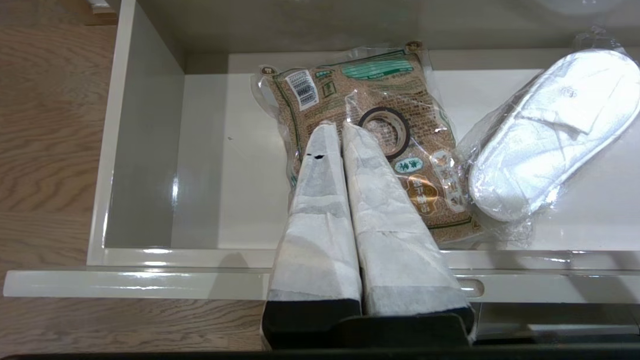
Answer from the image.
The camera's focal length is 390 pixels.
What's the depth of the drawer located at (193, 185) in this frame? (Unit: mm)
Close to 501 millimetres.
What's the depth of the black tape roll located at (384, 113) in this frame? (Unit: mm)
Close to 457 millimetres.
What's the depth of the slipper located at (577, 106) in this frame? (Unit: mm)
Close to 453 millimetres.
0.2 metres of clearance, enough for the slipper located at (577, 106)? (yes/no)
yes
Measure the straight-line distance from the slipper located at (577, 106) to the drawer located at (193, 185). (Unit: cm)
Roughly 48.2 centimetres.
